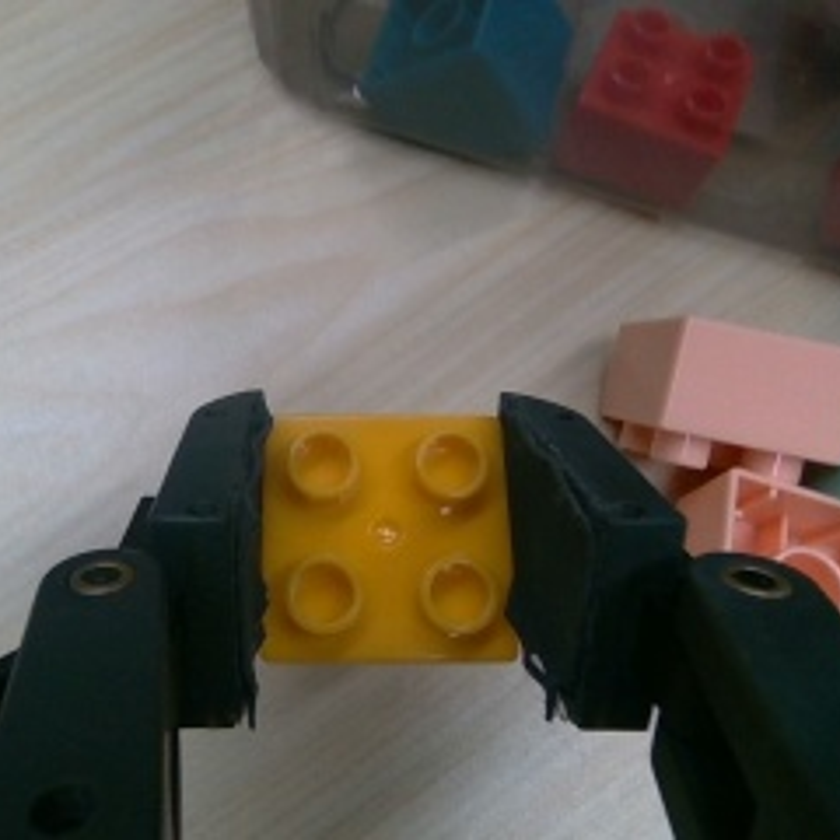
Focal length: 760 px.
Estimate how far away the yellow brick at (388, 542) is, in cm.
9.5
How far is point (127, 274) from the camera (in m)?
0.17
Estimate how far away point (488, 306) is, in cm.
16.6
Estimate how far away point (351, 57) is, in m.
0.16
